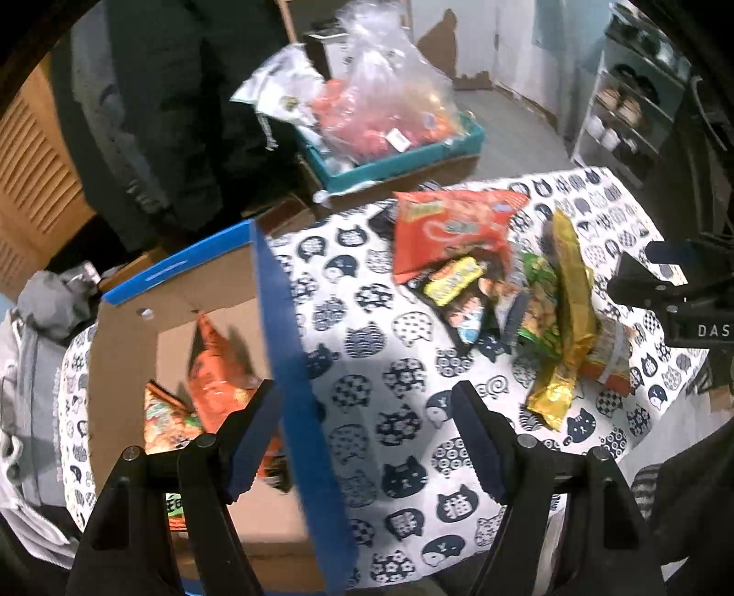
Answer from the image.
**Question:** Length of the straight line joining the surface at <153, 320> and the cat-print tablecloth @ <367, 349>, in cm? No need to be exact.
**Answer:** about 28 cm

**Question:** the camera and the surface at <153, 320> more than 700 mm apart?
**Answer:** no

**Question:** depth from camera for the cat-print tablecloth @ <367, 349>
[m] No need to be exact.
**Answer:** about 0.27 m

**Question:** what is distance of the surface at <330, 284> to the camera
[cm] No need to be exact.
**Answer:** about 30 cm

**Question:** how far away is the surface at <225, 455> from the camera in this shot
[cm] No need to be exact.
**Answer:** about 7 cm

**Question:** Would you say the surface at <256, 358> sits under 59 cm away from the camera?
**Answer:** yes

